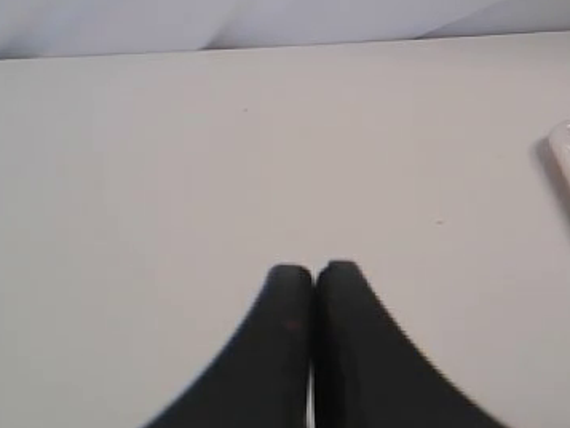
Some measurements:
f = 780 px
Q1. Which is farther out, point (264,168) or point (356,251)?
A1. point (264,168)

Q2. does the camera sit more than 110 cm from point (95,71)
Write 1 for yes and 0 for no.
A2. 0

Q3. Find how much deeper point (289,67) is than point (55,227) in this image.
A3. 15.5 cm

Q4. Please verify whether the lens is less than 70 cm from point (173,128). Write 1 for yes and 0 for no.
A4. 1

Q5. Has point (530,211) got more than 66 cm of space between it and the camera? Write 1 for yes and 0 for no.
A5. 0

